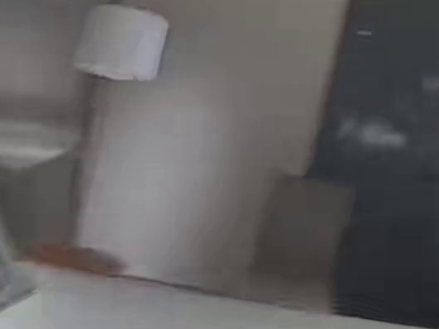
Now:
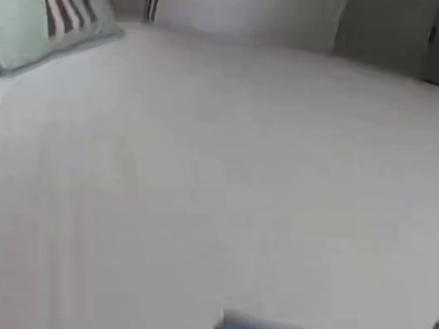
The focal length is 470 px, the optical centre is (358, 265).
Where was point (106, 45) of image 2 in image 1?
[19, 307]
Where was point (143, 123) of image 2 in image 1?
out of view
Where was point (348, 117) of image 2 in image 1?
out of view
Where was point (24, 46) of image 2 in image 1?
out of view
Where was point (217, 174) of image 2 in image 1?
out of view
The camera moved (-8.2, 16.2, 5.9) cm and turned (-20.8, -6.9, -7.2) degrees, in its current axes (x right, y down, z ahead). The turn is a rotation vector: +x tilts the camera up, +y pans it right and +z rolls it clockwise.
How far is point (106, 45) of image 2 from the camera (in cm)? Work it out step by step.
Same point in image 1: (19, 307)
Lens distortion: too large to triangulate
Depth ≈ 88.7 cm
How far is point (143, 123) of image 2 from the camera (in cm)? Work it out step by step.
Same point in image 1: out of view, so can't triangulate
Depth ≈ 60.8 cm
